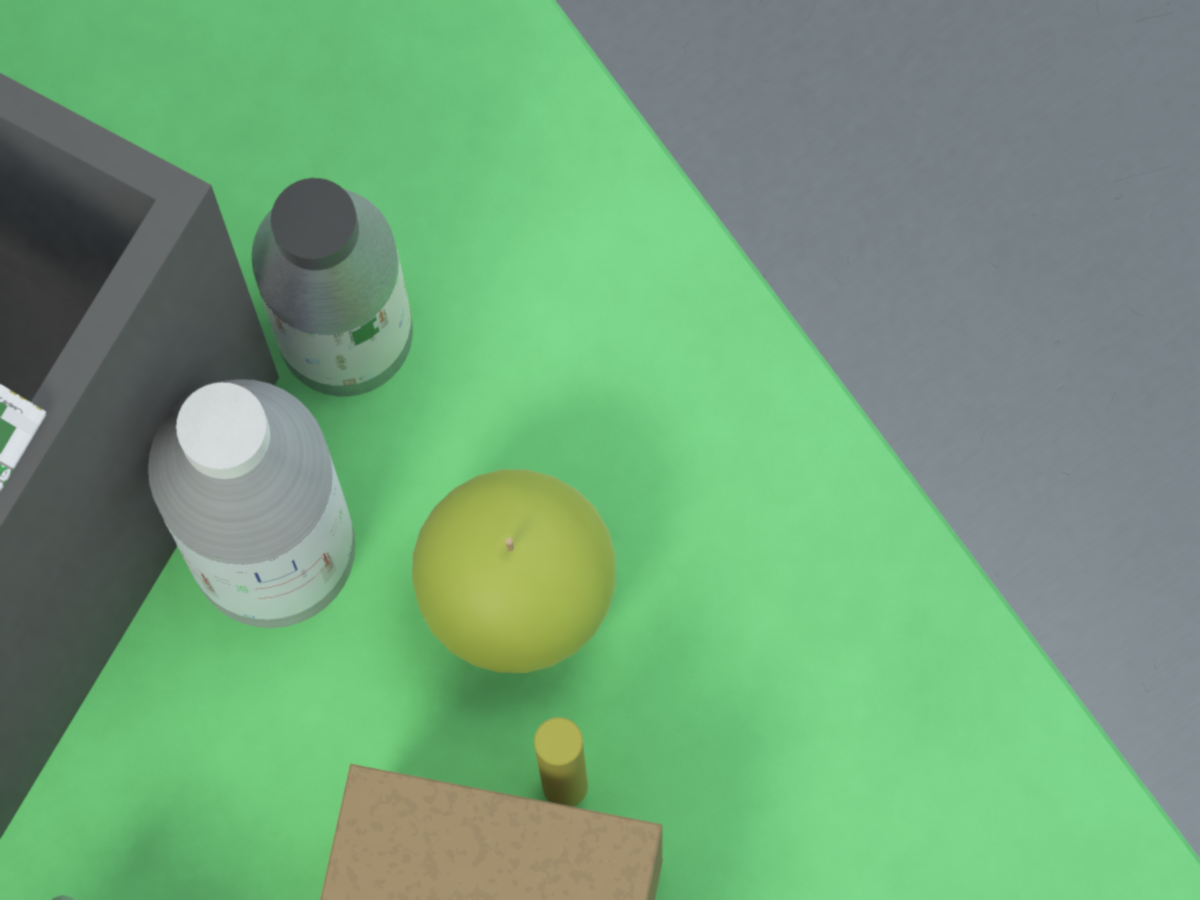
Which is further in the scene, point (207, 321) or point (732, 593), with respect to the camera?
point (732, 593)

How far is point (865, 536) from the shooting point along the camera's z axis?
4.629 ft

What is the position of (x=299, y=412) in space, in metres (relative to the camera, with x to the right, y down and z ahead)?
(-0.104, -0.013, 1.299)

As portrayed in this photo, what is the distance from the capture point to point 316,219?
1308 millimetres

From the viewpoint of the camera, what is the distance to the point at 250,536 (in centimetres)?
128.8

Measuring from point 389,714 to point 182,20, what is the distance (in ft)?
0.954

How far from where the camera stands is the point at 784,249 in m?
2.286

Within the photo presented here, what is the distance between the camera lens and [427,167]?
1.453 m

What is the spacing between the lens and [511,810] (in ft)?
4.278

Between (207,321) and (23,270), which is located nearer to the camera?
(207,321)

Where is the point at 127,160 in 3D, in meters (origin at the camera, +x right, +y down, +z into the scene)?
(-0.154, -0.095, 1.223)

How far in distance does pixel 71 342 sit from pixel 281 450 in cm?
10.0

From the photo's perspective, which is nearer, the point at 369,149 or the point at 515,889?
the point at 515,889

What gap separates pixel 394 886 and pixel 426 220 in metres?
0.283

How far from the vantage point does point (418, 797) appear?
4.284 ft

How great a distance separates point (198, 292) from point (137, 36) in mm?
233

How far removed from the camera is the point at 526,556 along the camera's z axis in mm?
1340

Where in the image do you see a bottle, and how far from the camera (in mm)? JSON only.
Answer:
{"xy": [333, 288], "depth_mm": 1328}
